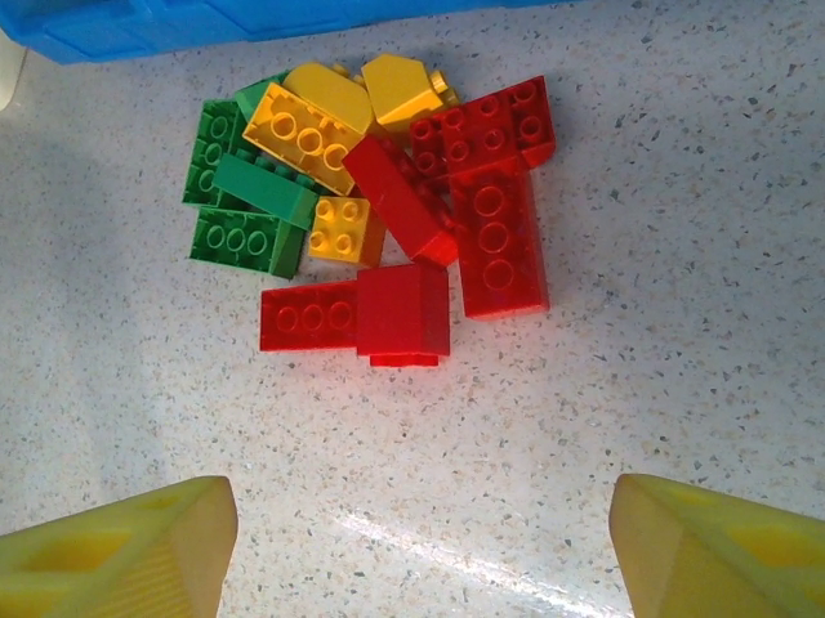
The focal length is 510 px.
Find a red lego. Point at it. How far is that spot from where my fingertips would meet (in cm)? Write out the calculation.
Where the fingertips would meet: pixel (421, 501), depth ≈ 9.3 cm
Red lego: pixel (417, 218), depth ≈ 21.5 cm
Forward = object depth - fingertip depth = 21.5 - 9.3 = 12.2 cm
Right of the fingertips ≈ 0.0 cm
Down from the fingertips ≈ -7.5 cm
Straight-line distance = sqrt(forward^2 + right^2 + down^2) = sqrt(12.2^2 + 0.0^2 + (-7.5)^2) = 14.3 cm
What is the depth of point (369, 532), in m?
0.24
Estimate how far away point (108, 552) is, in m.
0.07
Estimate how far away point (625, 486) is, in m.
0.09
